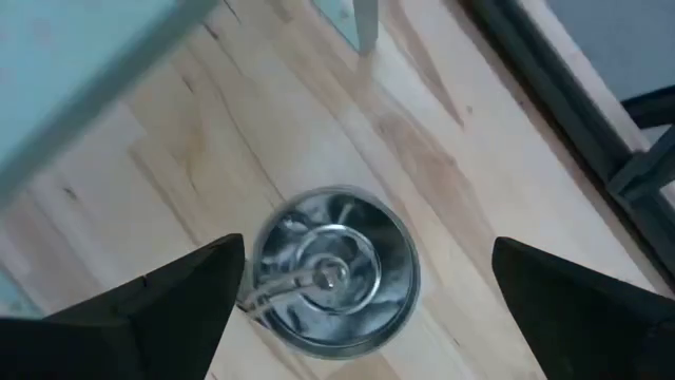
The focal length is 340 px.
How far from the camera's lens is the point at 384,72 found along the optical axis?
237mm

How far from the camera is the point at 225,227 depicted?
0.798ft

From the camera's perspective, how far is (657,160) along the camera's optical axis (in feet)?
0.59

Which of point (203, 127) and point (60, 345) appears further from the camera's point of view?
point (203, 127)

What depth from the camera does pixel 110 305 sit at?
0.200 ft

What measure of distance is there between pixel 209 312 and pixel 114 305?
1.01 inches

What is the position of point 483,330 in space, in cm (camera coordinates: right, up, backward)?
(9.9, -9.4, -22.9)

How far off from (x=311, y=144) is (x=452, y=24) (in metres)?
0.13

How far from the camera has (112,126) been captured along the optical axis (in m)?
0.25

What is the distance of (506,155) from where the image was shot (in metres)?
0.23

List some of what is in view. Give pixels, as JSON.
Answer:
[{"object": "cup", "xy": [336, 277]}]

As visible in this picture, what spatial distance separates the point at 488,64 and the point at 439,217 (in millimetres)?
110

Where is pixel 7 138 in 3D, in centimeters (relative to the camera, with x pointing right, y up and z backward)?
(-9.0, 1.4, -9.2)

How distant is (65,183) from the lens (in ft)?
0.82

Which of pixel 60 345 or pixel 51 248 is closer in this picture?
pixel 60 345

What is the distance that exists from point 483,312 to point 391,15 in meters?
0.21

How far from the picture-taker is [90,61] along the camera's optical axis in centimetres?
9.2
